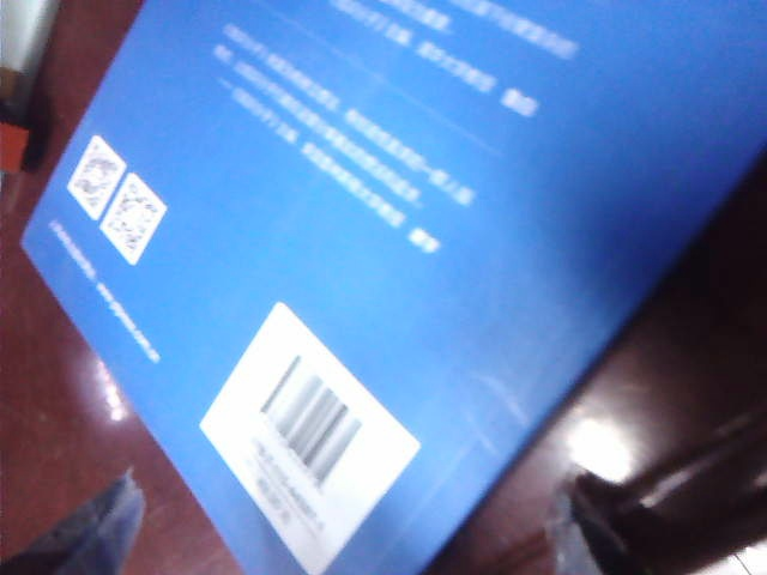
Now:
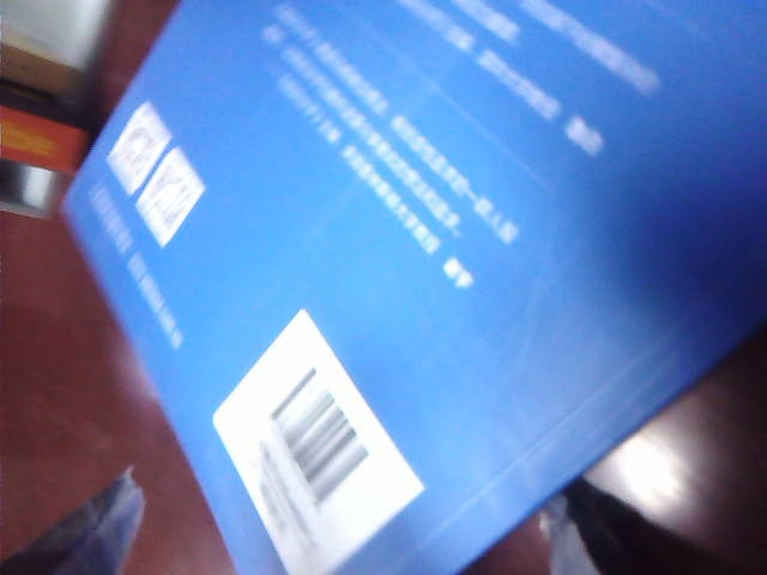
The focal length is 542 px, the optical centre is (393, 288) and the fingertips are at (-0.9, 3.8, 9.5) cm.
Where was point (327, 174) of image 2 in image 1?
[288, 172]
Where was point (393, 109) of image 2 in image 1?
[344, 104]
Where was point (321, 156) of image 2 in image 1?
[280, 156]
